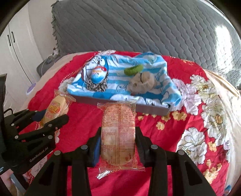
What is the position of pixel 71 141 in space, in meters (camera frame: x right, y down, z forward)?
(-0.129, 0.098, 0.215)

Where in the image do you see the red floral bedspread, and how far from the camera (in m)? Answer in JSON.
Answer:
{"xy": [158, 135], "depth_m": 0.201}

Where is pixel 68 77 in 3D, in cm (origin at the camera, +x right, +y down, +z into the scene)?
(-23.8, -12.8, 37.4)

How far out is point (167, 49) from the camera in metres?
0.45

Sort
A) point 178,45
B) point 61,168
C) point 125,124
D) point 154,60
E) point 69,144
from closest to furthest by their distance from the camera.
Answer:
point 61,168 → point 125,124 → point 69,144 → point 154,60 → point 178,45

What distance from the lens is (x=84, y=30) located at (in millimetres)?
459

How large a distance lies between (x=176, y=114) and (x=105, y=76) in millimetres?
252

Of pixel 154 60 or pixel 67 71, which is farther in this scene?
pixel 67 71

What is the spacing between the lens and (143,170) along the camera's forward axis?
0.15 metres

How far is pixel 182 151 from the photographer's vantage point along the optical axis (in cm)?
6.4

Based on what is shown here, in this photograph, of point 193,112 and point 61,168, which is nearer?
point 61,168

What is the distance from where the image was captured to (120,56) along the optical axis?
36.7cm

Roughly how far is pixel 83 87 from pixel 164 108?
10.69 inches

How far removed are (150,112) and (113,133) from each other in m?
0.16

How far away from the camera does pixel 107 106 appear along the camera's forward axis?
12.4 cm

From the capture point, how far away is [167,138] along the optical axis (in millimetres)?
185

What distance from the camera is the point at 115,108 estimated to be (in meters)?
0.12

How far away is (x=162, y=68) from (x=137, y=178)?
0.33 m
